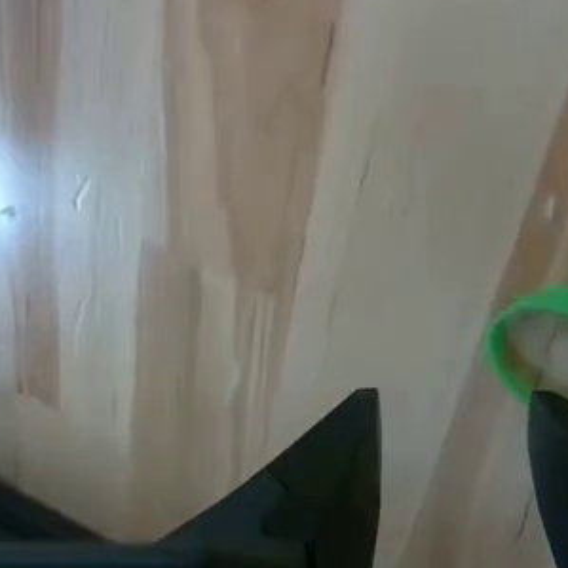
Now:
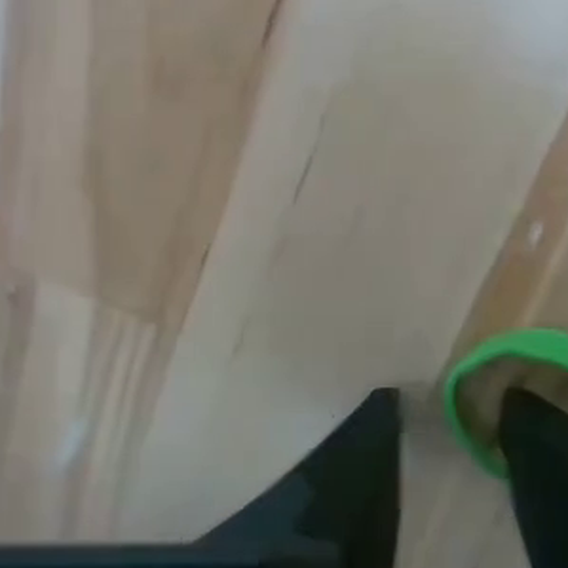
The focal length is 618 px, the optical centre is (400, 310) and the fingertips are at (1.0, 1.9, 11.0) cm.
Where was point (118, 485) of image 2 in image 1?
[264, 409]
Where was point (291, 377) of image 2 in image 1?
[370, 329]
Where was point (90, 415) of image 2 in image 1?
[243, 361]
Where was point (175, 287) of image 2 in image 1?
[285, 269]
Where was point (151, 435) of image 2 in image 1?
[283, 375]
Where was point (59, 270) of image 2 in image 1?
[212, 258]
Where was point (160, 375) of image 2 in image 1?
[284, 332]
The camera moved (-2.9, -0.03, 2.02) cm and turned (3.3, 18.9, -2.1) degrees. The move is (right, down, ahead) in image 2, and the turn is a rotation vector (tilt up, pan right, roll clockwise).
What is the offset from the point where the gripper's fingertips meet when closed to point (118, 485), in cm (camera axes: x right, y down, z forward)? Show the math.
Match in image 1: (264, 409)
Lens distortion: small
With the camera's turn undone = (264, 409) rotated by (-3.3, -18.9, 2.1) degrees = (16, 453)
Parallax in x = 16 - 118 = -102 px
Pixels from centre = 16 - 400 = -384 px
Depth = (focal length * move right - pixels from centre * move ahead) / parallax = (618 * (-2.9) - (-384) * 2.02) / (-102) = (-1792.2 - (-775.68)) / (-102) = -1016.52 / (-102) = 10.0 cm
Right of the camera = (x - centre x) * depth / focal length = (118 - 400) * 10.0 / 618 = -4.6 cm
Down from the camera = (y - centre y) * depth / focal length = (485 - 310) * 10.0 / 618 = 2.8 cm
Offset = (right, down, depth) - fingertips = (-4.6, 2.8, 10.0) - (1.0, 1.9, 11.0) = (-5.6, 0.9, -1.0) cm
If I closed now, would that point be between the fingertips? no
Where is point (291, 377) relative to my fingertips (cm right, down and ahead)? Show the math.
Match in image 1: (370, 329)
Lens distortion: small
With the camera's turn undone = (370, 329) rotated by (-3.3, -18.9, 2.1) degrees = (152, 363)
Parallax in x = 152 - 291 = -139 px
Pixels from centre = 152 - 400 = -248 px
Depth = (focal length * move right - pixels from centre * move ahead) / parallax = (618 * (-2.9) - (-248) * 2.02) / (-139) = (-1792.2 - (-500.96)) / (-139) = -1291.24 / (-139) = 9.3 cm
Right of the camera = (x - centre x) * depth / focal length = (291 - 400) * 9.3 / 618 = -1.6 cm
Down from the camera = (y - centre y) * depth / focal length = (377 - 310) * 9.3 / 618 = 1.0 cm
Offset = (right, down, depth) - fingertips = (-1.6, 1.0, 9.3) - (1.0, 1.9, 11.0) = (-2.6, -0.9, -1.7) cm
If I closed now, would that point be between the fingertips? maybe
